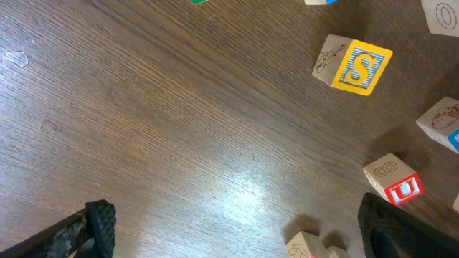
Q1. Can you estimate how wide the cube seen at <353, 61> actually is?
A1. 41 mm

Q2. how far away is the cube seen at <353, 61> from the camera in this shot
A2. 143 mm

